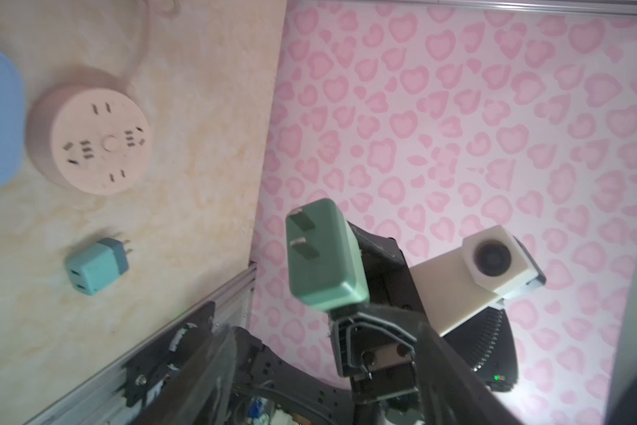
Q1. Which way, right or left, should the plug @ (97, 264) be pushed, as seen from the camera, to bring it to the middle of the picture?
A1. right

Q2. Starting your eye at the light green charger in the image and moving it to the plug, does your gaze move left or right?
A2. left

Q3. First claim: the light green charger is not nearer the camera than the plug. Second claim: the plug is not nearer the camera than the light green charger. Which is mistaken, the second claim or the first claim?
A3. the first claim

